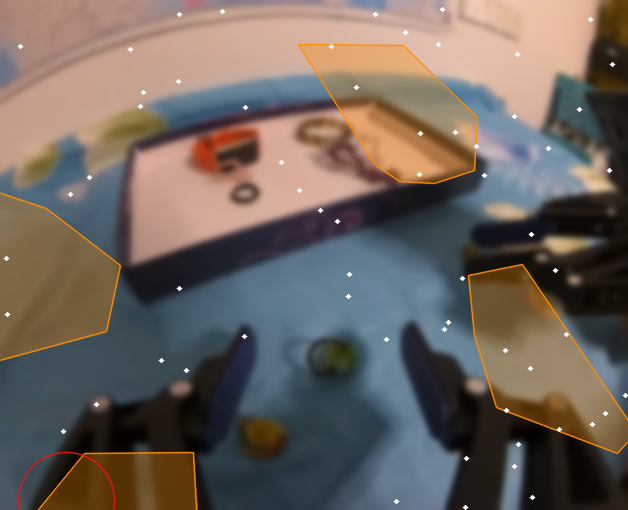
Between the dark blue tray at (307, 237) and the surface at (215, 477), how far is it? Roughly 142 mm
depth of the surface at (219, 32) Roughly 276 mm
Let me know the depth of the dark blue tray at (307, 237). Roughly 182 mm
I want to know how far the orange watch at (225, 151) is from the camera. Roughly 232 mm
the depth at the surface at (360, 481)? Roughly 96 mm
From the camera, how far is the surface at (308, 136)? Roughly 284 mm
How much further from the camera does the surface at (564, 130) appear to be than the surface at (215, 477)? Roughly 567 mm
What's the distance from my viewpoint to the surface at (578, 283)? Roughly 93 mm
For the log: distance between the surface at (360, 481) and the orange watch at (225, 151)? Roughly 246 mm
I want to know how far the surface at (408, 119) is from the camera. Roughly 301 mm
